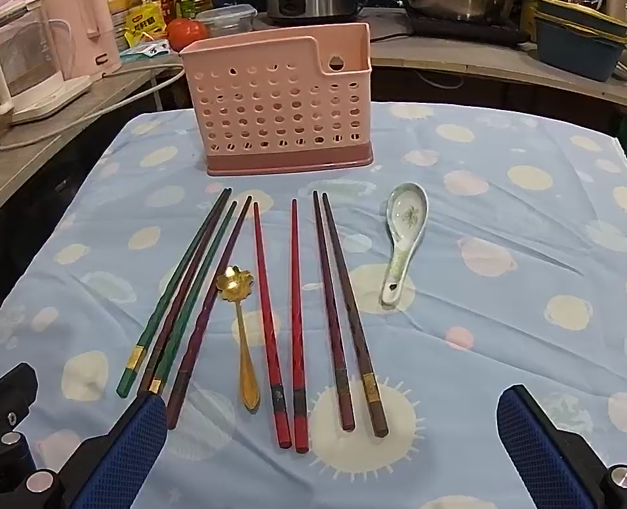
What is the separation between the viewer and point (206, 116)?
1.303 ft

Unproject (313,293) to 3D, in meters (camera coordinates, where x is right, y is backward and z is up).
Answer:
(0.000, -0.295, -0.029)

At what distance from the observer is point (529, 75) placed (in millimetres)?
613

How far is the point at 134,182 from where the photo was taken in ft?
1.50

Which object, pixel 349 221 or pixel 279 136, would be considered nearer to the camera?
pixel 349 221

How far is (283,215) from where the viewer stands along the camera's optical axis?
370 mm

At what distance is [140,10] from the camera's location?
82.0 centimetres

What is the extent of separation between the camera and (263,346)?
26.4cm

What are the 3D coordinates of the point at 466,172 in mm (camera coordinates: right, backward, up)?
(159, -400, 88)

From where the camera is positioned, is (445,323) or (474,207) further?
(474,207)

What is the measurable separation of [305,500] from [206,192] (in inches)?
12.64

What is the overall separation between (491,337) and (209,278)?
217mm

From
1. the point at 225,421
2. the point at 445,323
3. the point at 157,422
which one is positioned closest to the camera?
the point at 157,422

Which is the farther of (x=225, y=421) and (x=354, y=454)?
(x=225, y=421)

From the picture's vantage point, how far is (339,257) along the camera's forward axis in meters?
0.32

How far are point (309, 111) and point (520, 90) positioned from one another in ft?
1.98

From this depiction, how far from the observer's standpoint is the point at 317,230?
345mm

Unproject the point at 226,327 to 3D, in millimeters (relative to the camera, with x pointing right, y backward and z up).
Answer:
(-62, -279, -51)

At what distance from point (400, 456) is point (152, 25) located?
1.05m

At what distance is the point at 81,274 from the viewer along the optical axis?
1.108ft

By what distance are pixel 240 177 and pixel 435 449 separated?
334 millimetres

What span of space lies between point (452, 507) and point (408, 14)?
950 millimetres

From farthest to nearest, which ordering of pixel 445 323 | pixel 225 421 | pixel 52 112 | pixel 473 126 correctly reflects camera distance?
pixel 52 112 > pixel 473 126 > pixel 445 323 > pixel 225 421
